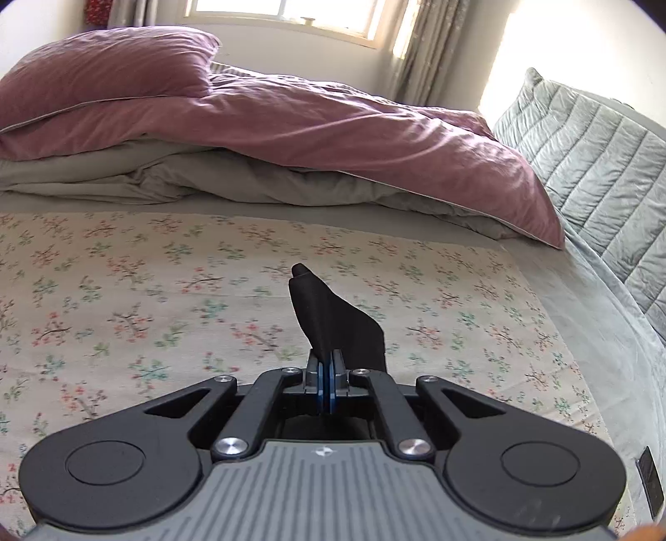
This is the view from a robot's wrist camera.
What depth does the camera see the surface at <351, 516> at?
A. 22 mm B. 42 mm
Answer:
B
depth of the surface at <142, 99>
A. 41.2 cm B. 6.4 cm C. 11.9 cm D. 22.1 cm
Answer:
A
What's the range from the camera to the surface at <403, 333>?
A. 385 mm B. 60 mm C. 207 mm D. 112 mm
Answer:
A
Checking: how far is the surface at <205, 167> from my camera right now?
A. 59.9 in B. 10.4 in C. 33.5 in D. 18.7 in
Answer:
D
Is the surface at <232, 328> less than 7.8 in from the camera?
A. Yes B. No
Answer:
B
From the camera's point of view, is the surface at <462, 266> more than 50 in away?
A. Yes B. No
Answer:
B
